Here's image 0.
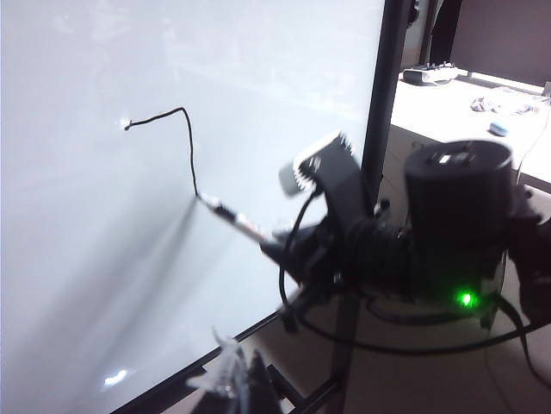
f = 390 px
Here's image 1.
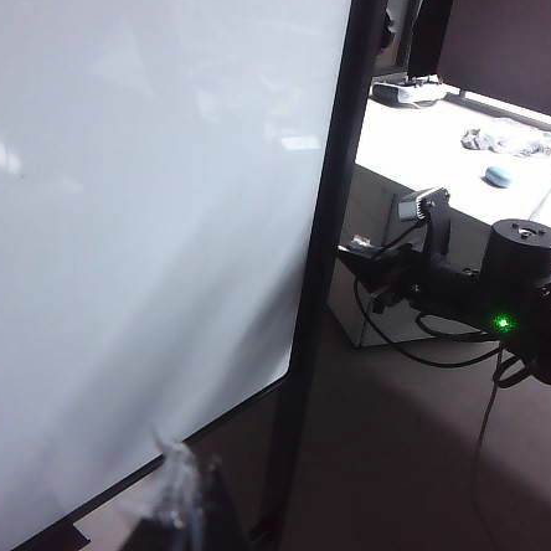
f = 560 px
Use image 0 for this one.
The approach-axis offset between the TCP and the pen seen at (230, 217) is 11.3 inches.
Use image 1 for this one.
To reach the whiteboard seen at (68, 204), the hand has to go left.
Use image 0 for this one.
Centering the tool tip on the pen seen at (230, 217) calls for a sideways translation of 1.9 inches to the left.
